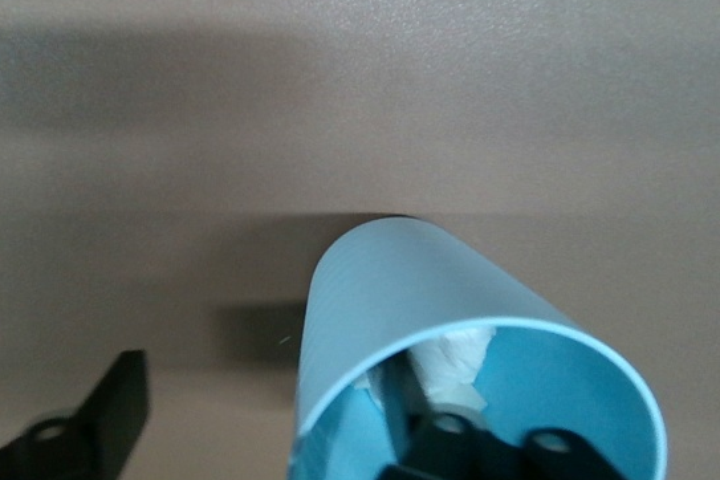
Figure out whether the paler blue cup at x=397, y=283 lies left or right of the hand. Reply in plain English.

To reach the paler blue cup at x=397, y=283, the hand has to go right.

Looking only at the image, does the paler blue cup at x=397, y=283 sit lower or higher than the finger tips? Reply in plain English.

The paler blue cup at x=397, y=283 is higher in the image.

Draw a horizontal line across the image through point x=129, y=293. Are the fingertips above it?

No.

